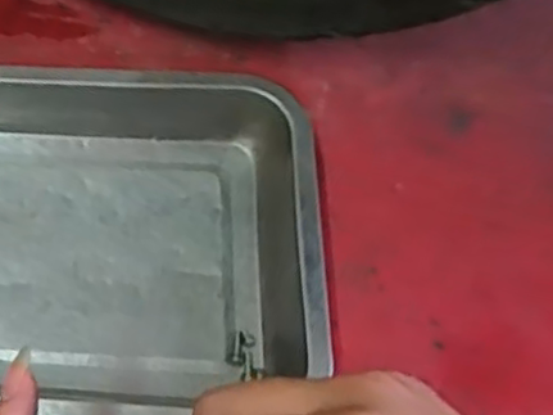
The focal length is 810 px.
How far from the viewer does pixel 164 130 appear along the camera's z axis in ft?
1.673

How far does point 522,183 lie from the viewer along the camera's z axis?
0.563m

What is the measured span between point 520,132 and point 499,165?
0.032 m

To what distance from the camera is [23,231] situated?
479mm

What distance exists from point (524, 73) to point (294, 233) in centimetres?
23.2

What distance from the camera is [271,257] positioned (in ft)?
1.613

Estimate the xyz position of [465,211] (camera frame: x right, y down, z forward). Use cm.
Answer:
(10.7, 0.2, 55.0)

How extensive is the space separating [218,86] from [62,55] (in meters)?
0.117

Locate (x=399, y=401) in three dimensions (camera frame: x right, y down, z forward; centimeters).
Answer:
(3.4, 5.9, 27.2)

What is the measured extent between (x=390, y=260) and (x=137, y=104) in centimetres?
17.9

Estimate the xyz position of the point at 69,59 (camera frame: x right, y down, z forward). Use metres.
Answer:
(-0.137, -0.100, 0.532)

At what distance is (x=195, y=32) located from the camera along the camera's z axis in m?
0.563

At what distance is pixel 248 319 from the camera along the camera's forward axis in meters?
0.486

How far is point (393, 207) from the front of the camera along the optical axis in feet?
1.790

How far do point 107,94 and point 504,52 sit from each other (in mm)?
287

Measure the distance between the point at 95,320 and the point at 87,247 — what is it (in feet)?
0.151

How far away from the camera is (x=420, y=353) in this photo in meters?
0.514

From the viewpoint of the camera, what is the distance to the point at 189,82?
494 millimetres
